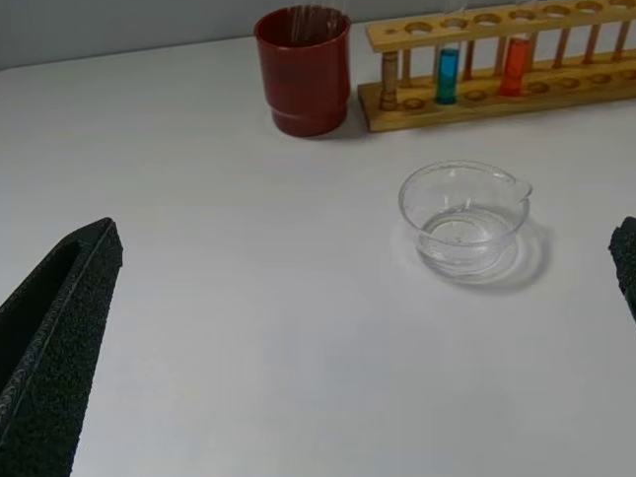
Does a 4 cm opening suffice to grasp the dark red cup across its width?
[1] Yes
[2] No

2

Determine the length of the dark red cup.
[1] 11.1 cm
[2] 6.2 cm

1

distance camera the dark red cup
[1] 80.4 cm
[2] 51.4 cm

2

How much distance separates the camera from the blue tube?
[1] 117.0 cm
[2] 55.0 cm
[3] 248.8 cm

2

